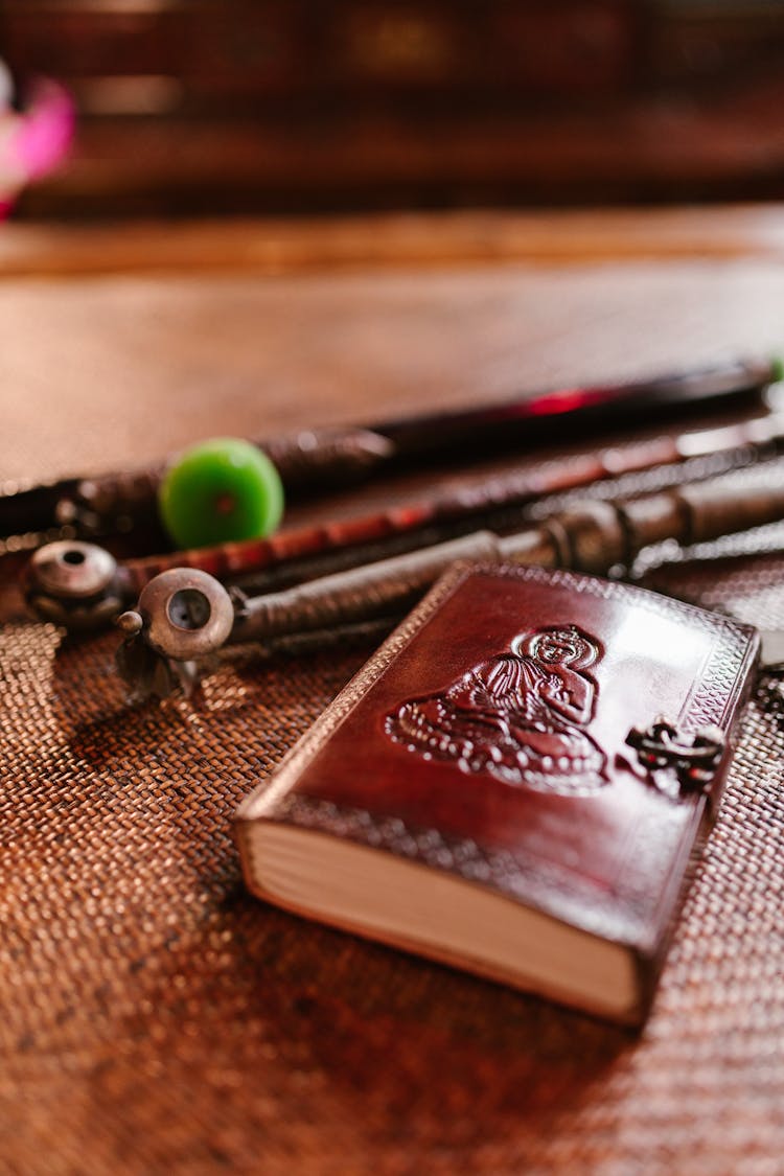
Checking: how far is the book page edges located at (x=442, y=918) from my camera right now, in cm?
24.6 cm.
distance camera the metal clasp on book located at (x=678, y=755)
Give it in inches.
10.3 in.
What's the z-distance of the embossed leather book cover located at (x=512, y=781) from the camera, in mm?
257 mm.
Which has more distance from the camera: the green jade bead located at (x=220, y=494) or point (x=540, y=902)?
The green jade bead located at (x=220, y=494).
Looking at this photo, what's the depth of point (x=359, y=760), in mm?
261 mm.
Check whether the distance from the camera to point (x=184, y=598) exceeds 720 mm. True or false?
False.
